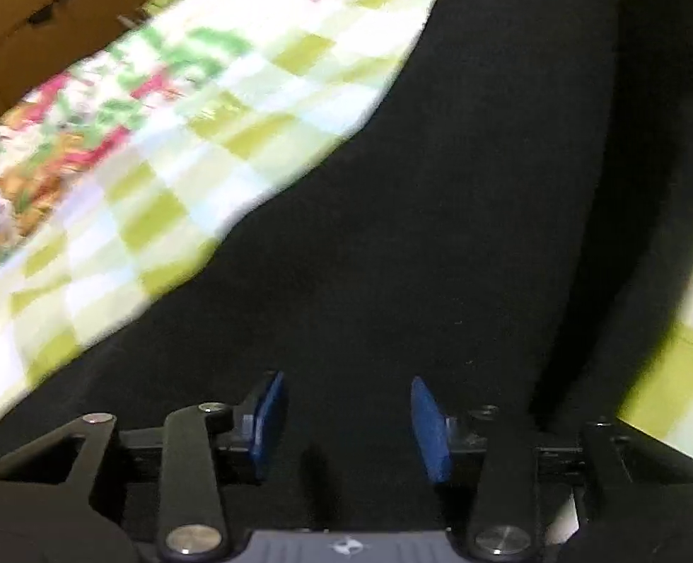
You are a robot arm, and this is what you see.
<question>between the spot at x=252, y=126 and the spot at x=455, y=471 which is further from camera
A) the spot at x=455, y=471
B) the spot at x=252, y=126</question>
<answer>B</answer>
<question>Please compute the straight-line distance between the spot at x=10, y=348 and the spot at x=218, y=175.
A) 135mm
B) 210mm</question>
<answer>B</answer>
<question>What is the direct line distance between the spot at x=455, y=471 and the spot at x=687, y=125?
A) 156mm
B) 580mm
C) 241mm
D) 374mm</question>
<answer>C</answer>
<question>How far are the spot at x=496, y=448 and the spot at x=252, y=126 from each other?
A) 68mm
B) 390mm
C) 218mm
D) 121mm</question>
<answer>B</answer>
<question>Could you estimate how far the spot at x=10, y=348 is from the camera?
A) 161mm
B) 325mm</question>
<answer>B</answer>
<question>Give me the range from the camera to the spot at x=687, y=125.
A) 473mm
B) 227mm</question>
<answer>B</answer>
